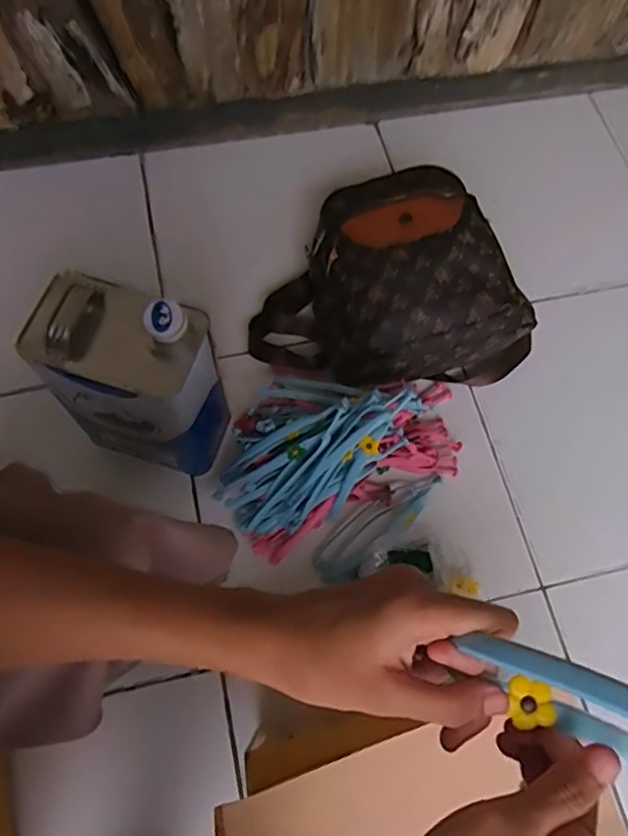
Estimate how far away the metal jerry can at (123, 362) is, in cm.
68.0
